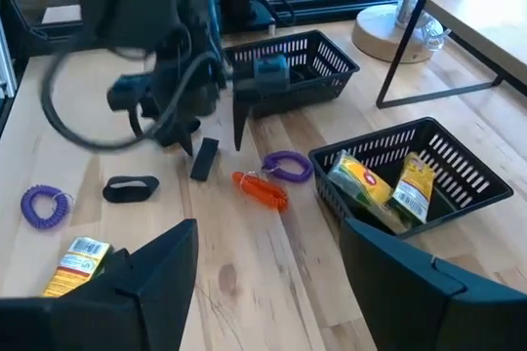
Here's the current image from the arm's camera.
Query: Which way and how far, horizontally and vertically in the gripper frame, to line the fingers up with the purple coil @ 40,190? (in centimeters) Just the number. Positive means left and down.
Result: (23.3, 8.0)
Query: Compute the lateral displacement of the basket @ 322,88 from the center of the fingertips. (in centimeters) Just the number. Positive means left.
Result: -8.9
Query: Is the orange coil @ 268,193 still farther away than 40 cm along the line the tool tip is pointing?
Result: nope
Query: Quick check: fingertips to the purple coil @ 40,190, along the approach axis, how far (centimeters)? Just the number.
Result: 21.7
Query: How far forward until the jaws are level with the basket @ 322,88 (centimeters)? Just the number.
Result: 33.1
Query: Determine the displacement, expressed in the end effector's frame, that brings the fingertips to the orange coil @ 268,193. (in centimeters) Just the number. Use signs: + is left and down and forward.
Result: (-1.4, 8.3, 21.7)
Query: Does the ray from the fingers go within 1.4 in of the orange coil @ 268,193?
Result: nope
